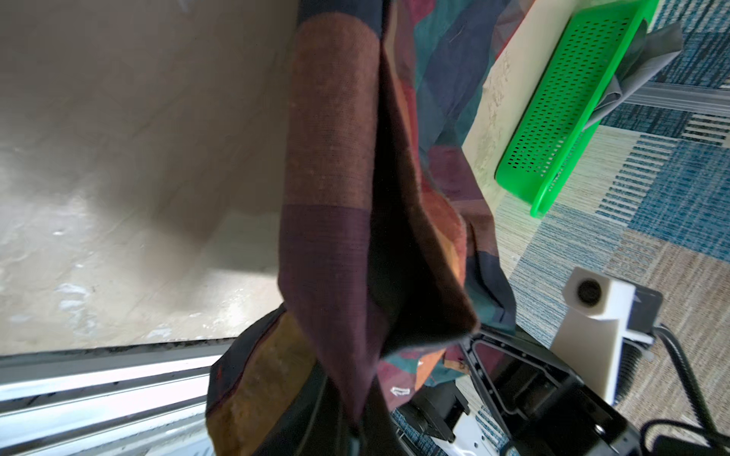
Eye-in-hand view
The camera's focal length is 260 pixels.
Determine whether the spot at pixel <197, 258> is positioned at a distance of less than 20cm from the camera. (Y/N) Y
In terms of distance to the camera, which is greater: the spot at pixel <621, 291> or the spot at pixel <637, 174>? The spot at pixel <637, 174> sits farther back.
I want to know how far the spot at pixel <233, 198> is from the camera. 16.2cm from the camera.
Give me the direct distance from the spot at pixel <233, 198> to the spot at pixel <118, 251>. It comes to 6.1cm.
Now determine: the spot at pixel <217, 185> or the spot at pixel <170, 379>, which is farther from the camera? The spot at pixel <170, 379>.
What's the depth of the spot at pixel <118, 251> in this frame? About 13.1cm from the camera.
